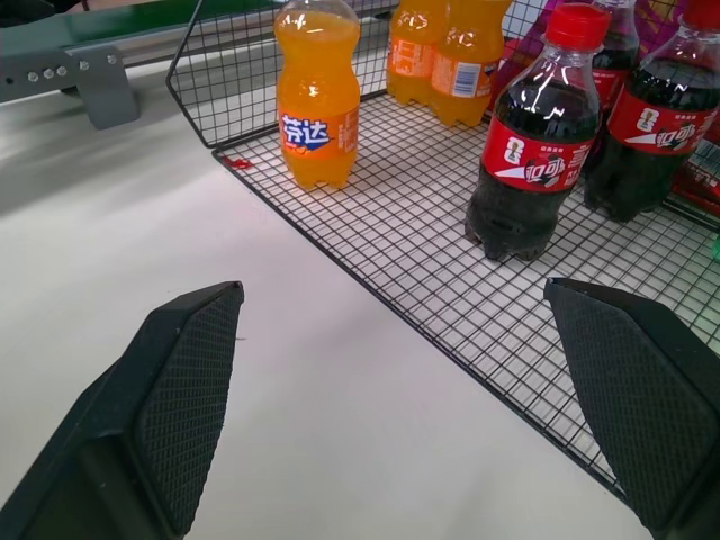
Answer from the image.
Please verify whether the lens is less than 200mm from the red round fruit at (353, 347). I can't tell, because I don't see any red round fruit.
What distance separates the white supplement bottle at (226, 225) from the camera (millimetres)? I can't tell, because I don't see any white supplement bottle.
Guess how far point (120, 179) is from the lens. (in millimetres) 361mm.
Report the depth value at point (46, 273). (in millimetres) 285mm.
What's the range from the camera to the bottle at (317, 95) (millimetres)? 308mm.
